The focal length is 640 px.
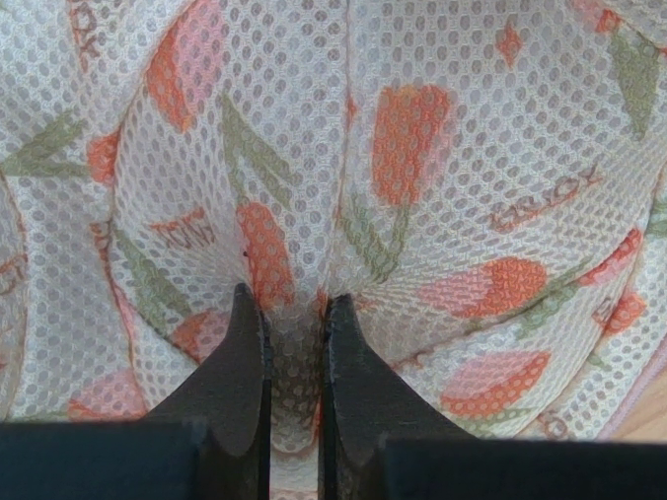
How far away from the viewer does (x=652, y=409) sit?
18.4 centimetres

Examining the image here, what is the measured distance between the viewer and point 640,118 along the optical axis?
131 mm

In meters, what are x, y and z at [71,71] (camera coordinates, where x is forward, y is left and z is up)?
(0.129, 0.054, 0.037)

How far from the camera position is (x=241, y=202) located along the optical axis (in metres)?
0.125

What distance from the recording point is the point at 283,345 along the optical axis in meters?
0.107

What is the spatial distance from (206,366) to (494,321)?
74 millimetres

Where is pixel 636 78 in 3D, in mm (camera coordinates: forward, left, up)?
(127, -60, 34)

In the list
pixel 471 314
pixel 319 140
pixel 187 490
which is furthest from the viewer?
pixel 471 314

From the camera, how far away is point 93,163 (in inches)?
5.36

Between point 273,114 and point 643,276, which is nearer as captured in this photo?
point 273,114

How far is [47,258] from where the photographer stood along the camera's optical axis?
0.135 m

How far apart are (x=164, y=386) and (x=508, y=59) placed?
0.337ft

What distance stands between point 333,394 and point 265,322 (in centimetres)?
4.1

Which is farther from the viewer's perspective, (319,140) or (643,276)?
(643,276)

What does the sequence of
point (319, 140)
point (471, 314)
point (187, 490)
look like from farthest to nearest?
point (471, 314) → point (319, 140) → point (187, 490)

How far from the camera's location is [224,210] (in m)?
0.128

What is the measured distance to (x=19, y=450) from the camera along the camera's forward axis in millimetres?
32

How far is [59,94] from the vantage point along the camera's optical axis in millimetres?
131

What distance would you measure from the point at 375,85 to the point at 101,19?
56 millimetres

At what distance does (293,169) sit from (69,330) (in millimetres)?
64

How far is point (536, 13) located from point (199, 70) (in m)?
0.065

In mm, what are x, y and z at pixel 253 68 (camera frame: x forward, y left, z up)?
(119, 15, 34)
